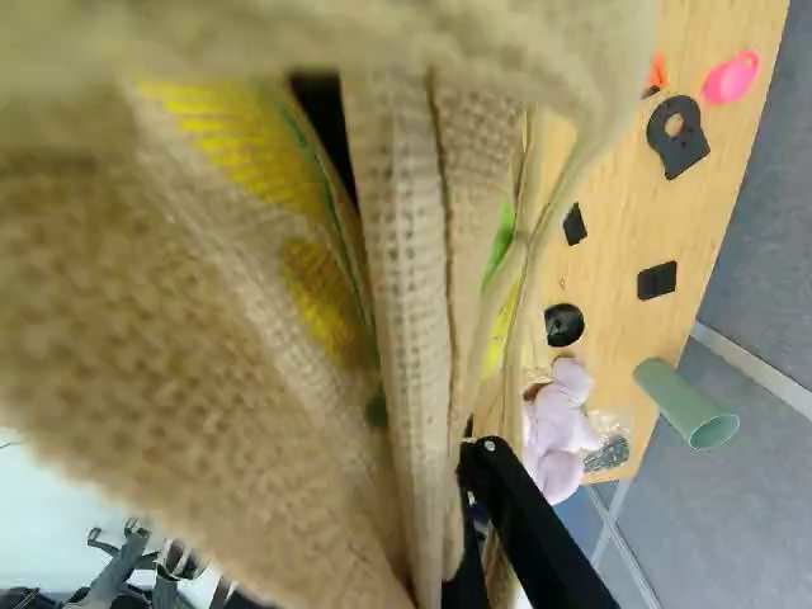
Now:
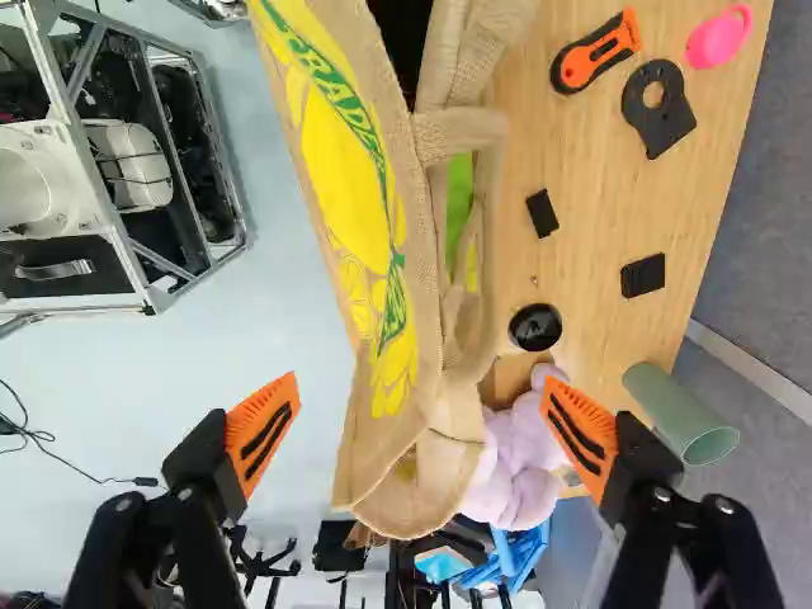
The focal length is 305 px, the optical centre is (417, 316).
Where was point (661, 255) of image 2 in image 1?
[673, 263]
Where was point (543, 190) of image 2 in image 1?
[575, 204]
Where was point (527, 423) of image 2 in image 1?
[549, 410]
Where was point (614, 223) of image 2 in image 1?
[634, 234]
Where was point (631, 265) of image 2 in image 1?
[646, 271]
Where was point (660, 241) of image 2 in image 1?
[672, 251]
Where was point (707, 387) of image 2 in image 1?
[709, 381]
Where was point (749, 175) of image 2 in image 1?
[751, 195]
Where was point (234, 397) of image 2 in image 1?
hidden
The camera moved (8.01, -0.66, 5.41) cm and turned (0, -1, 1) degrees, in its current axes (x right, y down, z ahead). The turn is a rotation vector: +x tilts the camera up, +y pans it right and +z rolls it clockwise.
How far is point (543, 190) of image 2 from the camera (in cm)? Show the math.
Match in image 1: (575, 204)
Lens distortion: small
With the camera's turn undone = (575, 204) rotated by (0, 1, -1) degrees = (580, 200)
Disparity in x = 580 - 543 = 37 px
Pixels from centre = 580 - 417 = 163 px
Depth = (focal length * move right - pixels from centre * move ahead) / disparity = (305 * 8.01 - 163 * 5.41) / 37 = (2443.05 - 881.83) / 37 = 1561.22 / 37 = 42.2 cm
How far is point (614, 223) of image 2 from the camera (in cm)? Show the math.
Match in image 1: (634, 234)
Lens distortion: small
With the camera's turn undone = (634, 234) rotated by (0, 1, -1) degrees = (641, 229)
Disparity in x = 641 - 614 = 27 px
Pixels from centre = 641 - 417 = 224 px
Depth = (focal length * move right - pixels from centre * move ahead) / disparity = (305 * 8.01 - 224 * 5.41) / 27 = (2443.05 - 1211.84) / 27 = 1231.21 / 27 = 45.6 cm
